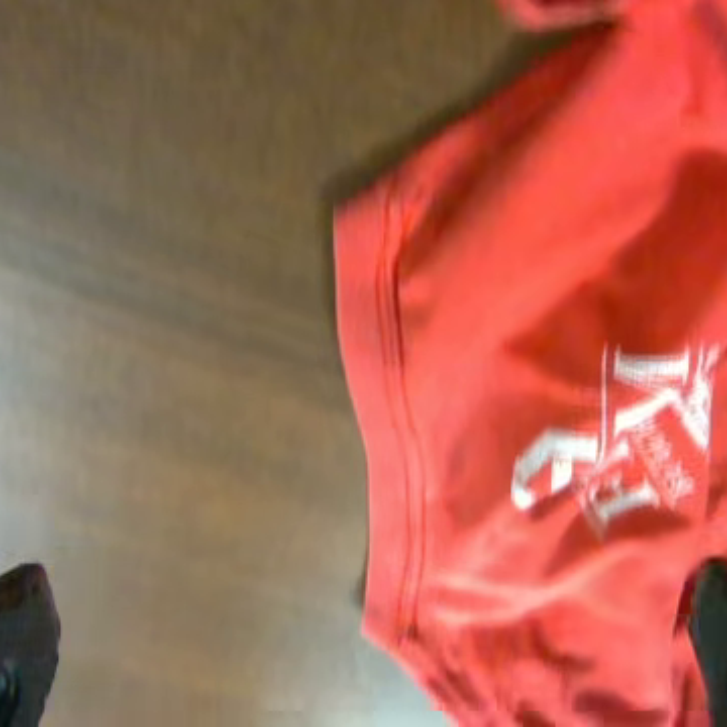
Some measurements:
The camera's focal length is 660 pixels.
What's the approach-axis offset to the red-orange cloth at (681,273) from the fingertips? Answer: 15.6 centimeters
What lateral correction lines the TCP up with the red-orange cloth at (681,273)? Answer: right by 10.9 centimeters
